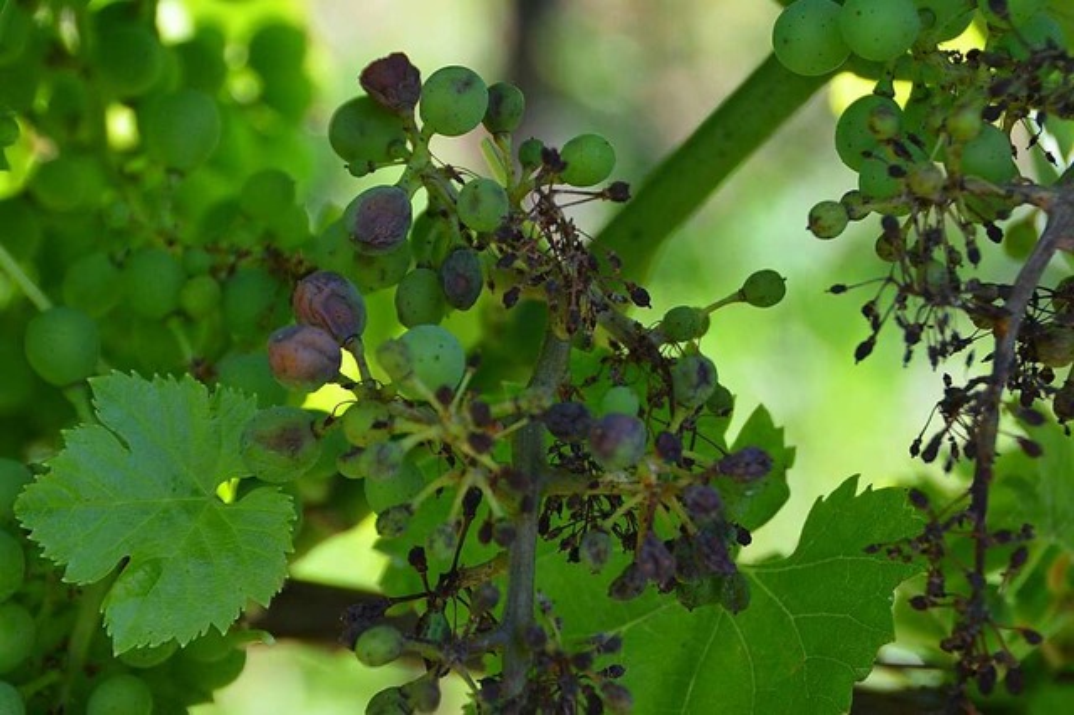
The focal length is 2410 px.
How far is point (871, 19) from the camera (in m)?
0.480
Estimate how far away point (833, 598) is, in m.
0.516
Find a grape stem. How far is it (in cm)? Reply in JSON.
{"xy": [529, 516], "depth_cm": 41.9}
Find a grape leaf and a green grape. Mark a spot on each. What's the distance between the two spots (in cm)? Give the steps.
Grape leaf: at (160, 511), depth: about 48.7 cm
Green grape: at (425, 358), depth: about 42.4 cm
Difference in the image plane: about 6.4 cm
Depth difference = 48.7 - 42.4 = 6.3 cm
Distance = sqrt(difference in the image plane^2 + depth difference^2) = sqrt(6.4^2 + 6.3^2) = 9.0 cm
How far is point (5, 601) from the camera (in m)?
0.519
